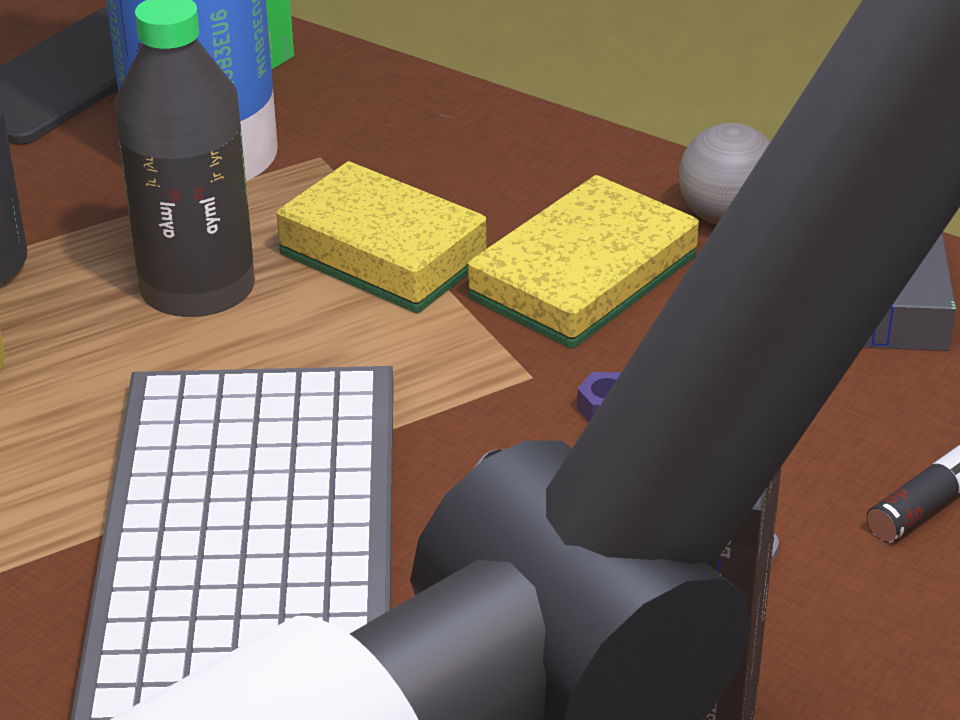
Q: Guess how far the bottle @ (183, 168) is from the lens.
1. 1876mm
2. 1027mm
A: 2
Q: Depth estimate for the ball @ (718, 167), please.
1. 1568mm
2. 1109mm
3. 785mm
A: 2
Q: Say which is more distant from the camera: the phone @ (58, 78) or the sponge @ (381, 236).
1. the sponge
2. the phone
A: 2
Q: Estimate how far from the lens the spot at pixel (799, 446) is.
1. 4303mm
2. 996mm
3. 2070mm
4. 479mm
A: 2
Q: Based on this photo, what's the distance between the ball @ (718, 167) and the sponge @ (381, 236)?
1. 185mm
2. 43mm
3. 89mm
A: 1
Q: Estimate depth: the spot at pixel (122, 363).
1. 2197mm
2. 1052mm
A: 2
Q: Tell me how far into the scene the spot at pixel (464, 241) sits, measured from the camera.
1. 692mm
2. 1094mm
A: 2
